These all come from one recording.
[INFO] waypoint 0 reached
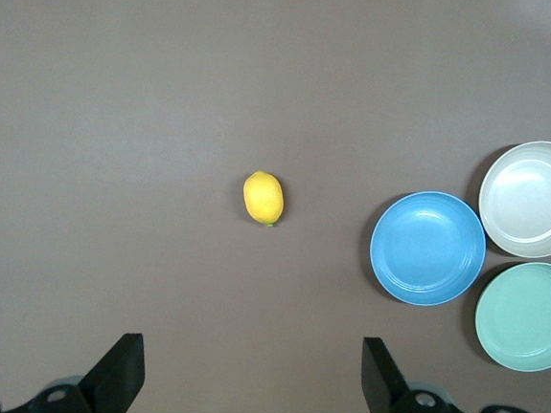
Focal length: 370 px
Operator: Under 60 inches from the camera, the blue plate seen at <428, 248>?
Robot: Yes
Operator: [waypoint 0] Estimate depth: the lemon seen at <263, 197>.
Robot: Roughly 23.1 inches from the viewpoint.
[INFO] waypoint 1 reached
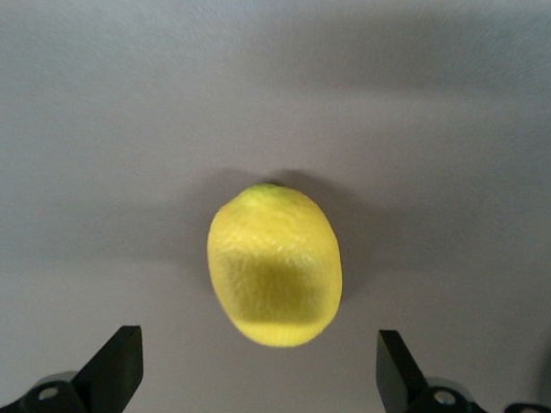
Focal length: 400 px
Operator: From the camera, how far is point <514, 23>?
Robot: Somewhere near 6.6 inches.
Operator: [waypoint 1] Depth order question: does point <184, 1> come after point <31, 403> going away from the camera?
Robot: Yes
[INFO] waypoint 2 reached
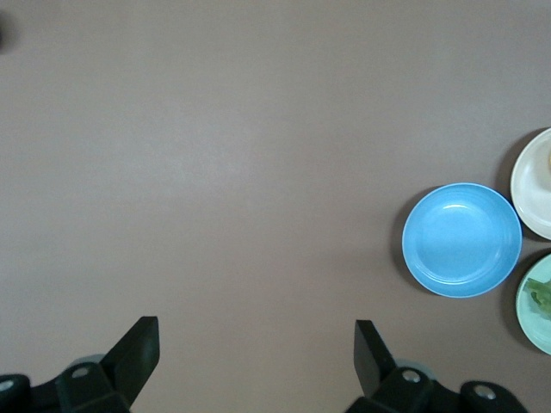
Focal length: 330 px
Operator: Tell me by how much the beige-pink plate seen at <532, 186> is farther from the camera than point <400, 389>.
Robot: The beige-pink plate seen at <532, 186> sits 18.1 inches further back.
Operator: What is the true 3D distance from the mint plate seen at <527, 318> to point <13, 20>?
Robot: Around 41.2 inches.
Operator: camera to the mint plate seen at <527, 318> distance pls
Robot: Roughly 22.7 inches from the viewpoint.
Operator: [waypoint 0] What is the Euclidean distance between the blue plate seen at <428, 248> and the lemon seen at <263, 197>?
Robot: My estimate is 12.0 inches.
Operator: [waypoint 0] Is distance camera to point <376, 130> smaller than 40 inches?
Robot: Yes
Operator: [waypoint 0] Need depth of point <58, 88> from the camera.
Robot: Point <58, 88> sits about 24.8 inches away.
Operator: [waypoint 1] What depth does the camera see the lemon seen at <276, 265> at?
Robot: Close to 6.3 inches.
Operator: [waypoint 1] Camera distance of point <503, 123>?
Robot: Point <503, 123> sits about 7.3 inches away.
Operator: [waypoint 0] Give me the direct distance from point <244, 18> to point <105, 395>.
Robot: 24.7 inches or so.
